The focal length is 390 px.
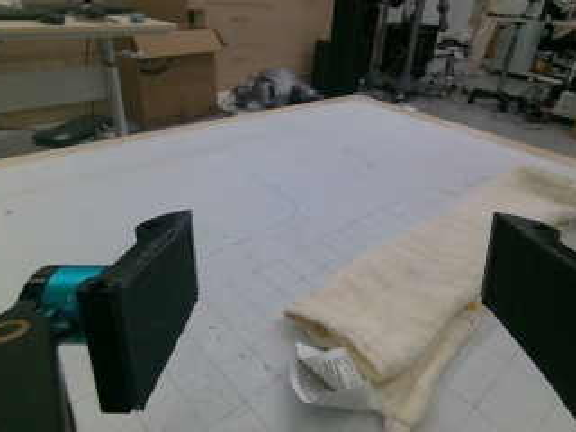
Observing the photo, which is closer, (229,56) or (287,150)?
(287,150)

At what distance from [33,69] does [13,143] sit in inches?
16.56

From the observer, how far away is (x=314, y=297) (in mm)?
215

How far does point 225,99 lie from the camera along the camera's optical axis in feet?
9.159

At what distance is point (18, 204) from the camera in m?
0.315

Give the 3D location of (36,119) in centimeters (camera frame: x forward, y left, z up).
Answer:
(229.3, 144.6, 55.5)

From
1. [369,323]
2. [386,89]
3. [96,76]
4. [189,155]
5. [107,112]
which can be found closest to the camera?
[369,323]

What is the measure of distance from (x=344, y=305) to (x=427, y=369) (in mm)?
52

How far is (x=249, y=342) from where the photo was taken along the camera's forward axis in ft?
0.678

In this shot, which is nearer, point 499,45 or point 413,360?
point 413,360

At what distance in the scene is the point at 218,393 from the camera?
18.1 cm

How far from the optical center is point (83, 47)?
2.174 meters

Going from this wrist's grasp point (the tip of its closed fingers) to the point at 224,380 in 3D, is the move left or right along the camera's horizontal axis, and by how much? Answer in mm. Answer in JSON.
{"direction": "left", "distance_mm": 44}

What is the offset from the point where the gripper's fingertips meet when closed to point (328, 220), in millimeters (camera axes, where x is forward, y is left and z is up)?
(202, -19, 4)

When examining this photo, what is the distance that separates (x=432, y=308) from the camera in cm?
20.7

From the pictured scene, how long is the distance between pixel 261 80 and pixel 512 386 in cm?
266.2

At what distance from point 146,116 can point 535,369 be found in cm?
243.9

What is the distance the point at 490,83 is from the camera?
3.736 meters

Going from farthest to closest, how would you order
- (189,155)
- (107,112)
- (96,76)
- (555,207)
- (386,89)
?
(386,89), (107,112), (96,76), (189,155), (555,207)

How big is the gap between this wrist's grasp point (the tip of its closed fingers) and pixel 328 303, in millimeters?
106

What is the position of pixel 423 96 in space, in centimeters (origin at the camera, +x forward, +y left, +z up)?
(349.8, -123.6, 108.7)

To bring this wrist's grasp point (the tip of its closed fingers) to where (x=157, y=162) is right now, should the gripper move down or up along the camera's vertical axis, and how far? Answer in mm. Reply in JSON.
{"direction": "up", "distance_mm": 61}

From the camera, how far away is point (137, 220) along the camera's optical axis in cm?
30.2

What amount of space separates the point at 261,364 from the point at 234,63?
3.050 meters

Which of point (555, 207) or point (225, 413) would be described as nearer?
point (225, 413)

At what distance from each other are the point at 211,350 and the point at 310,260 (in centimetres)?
9.6

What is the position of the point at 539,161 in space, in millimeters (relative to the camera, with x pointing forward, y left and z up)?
(463, -307, 67)
